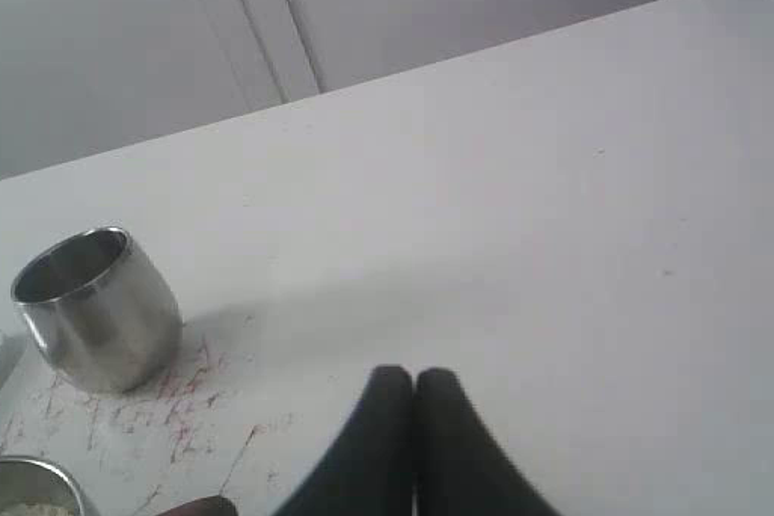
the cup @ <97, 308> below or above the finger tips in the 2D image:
Above.
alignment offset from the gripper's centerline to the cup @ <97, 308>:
Left 162 millimeters and down 109 millimeters.
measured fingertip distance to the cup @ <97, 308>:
320 millimeters.
